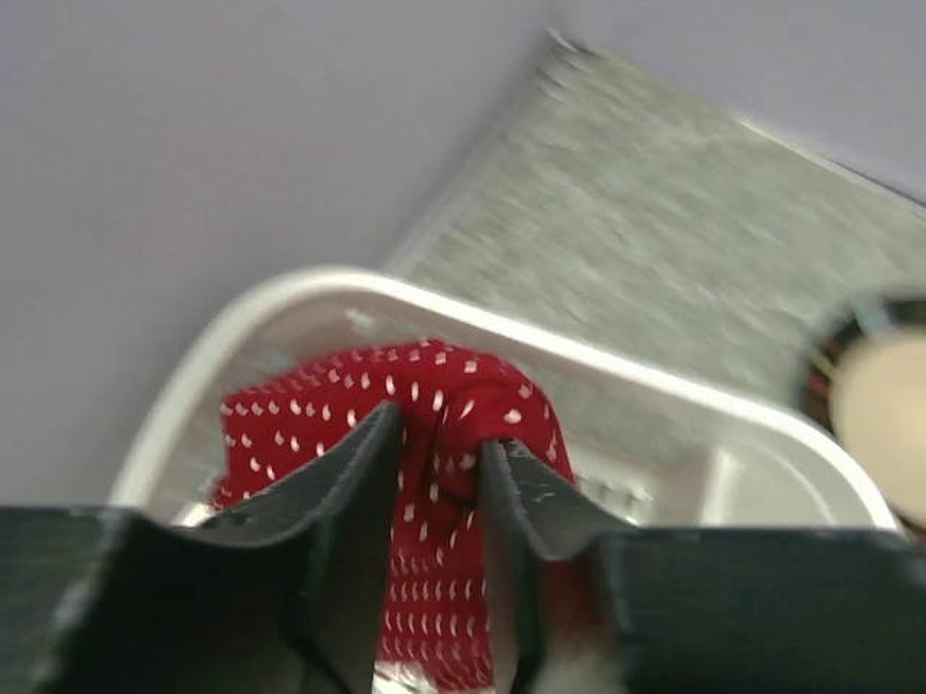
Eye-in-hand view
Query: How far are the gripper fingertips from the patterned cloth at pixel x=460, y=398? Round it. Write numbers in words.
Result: two centimetres
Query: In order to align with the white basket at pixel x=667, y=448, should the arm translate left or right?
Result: right
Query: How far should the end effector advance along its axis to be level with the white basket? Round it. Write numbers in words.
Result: twelve centimetres
